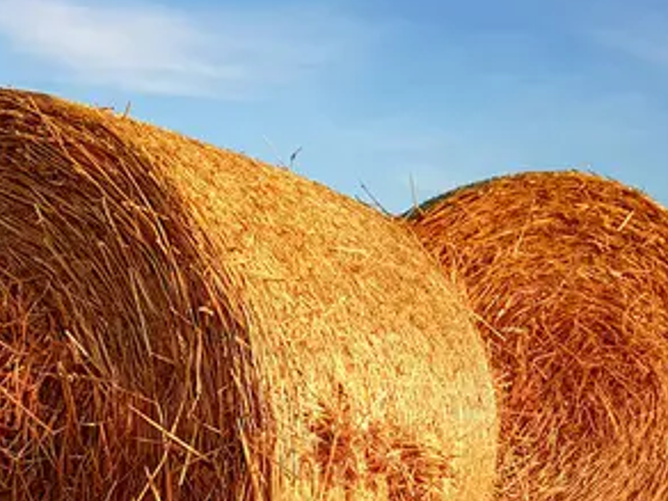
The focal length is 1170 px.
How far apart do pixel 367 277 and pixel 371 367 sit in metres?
0.50

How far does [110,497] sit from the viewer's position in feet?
11.8

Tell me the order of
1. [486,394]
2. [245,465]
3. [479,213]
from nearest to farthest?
[245,465]
[486,394]
[479,213]

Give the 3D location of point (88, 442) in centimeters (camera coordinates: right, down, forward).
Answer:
(-79, 61, 365)

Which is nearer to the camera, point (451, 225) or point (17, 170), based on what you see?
point (17, 170)

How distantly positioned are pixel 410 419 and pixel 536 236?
1.92 metres

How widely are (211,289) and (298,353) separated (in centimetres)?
35

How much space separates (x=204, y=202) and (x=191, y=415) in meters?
0.71

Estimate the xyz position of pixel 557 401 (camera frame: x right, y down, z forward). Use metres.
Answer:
(1.09, 0.74, 5.81)

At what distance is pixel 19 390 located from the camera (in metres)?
3.75

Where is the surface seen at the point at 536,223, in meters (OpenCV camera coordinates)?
(0.98, -0.13, 5.83)

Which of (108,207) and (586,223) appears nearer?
(108,207)

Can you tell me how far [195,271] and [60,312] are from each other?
20.9 inches

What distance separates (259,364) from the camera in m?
3.44

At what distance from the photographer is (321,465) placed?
359 cm

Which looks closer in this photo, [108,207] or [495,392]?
[108,207]

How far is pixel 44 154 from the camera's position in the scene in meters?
3.85

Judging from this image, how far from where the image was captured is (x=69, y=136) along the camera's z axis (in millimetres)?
3848

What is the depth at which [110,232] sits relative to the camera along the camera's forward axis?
3693 mm

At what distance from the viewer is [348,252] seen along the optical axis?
4449 mm

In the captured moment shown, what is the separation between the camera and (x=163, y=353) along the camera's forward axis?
354 centimetres

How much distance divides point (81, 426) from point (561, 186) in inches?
122

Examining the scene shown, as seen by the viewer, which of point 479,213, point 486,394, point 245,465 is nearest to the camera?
point 245,465
